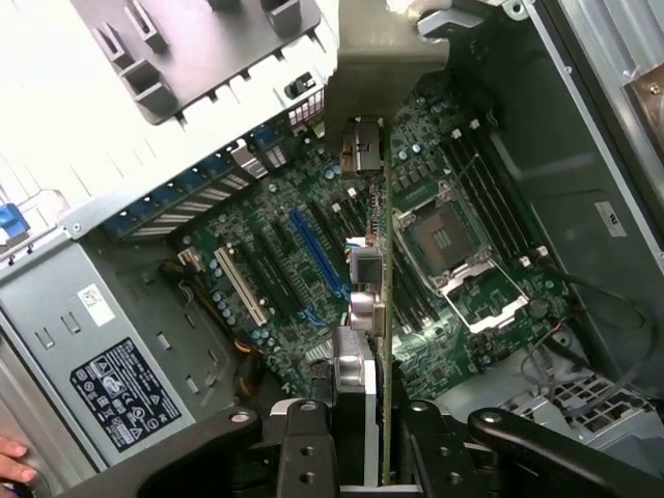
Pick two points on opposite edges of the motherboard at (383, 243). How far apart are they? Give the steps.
Physical size ~ 32.3 cm
Edges: (224, 326), (509, 178)
Size in the image = sqrt((509 - 224)**2 + (326 - 178)**2) = 321 px
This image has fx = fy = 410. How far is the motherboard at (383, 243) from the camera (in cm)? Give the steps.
Depth = focal length * physical size / size in the image = 410 * 32.3 / 321 = 41.3 cm
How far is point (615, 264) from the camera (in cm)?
32.9
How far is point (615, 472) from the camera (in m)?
0.079
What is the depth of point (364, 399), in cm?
11.3
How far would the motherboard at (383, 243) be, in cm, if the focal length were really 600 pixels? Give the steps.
Depth = focal length * physical size / size in the image = 600 * 32.3 / 321 = 60.4 cm
